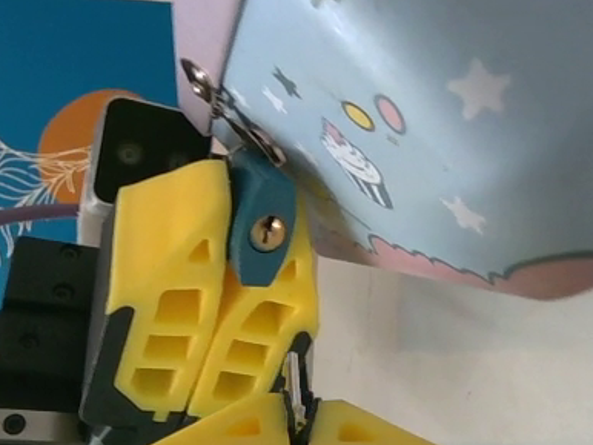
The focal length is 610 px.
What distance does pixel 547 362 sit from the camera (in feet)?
0.764

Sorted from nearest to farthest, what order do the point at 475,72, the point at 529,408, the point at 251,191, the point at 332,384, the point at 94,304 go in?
the point at 475,72 → the point at 251,191 → the point at 94,304 → the point at 529,408 → the point at 332,384

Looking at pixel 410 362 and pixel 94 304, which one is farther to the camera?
pixel 410 362

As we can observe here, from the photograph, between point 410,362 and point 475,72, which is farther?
point 410,362

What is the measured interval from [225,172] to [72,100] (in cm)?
61.9

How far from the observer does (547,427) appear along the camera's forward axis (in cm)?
23.1

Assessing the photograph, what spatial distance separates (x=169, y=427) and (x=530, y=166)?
118mm

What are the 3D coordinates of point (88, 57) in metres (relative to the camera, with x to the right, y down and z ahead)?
(-0.239, -0.190, 0.690)

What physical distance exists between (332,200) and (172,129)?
0.119 metres

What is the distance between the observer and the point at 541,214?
0.078 metres

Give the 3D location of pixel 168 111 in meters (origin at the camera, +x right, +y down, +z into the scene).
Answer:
(-0.048, -0.042, 0.225)

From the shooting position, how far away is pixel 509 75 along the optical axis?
0.231ft

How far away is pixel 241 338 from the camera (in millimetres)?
145

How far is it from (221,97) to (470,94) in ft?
0.231

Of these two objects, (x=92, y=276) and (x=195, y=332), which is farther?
(x=92, y=276)

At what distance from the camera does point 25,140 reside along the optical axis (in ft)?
2.247

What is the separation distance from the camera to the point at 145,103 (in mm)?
222

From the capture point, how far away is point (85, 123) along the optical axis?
0.694 m

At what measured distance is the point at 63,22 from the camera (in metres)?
0.684

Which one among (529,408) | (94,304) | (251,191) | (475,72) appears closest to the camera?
(475,72)

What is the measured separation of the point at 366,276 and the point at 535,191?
40.8 centimetres

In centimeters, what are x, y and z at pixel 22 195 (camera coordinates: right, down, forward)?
(-31.3, -3.1, 68.7)

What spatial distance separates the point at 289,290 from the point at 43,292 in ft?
0.279
